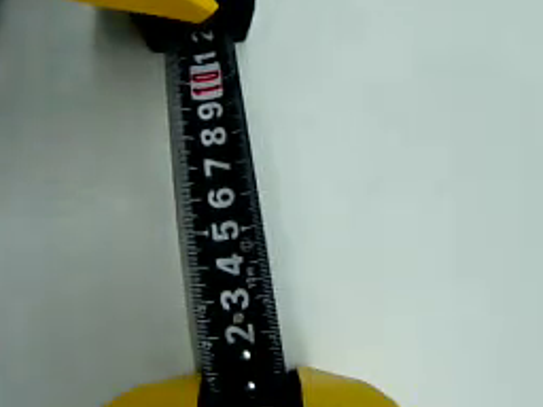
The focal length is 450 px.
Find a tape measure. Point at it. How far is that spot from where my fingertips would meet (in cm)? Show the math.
Where the fingertips would meet: pixel (265, 366), depth ≈ 12.5 cm
Tape measure: pixel (228, 268), depth ≈ 12.4 cm
Forward = object depth − fingertip depth = 12.4 − 12.5 = -0.1 cm
Right of the fingertips ≈ -1.1 cm
Down from the fingertips ≈ -3.2 cm
Distance = √(forward² + right² + down²) = √((-0.1)² + (-1.1)² + (-3.2)²) = 3.4 cm
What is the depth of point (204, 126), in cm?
13.7
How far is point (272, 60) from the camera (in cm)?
16.2
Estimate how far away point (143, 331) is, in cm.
13.2
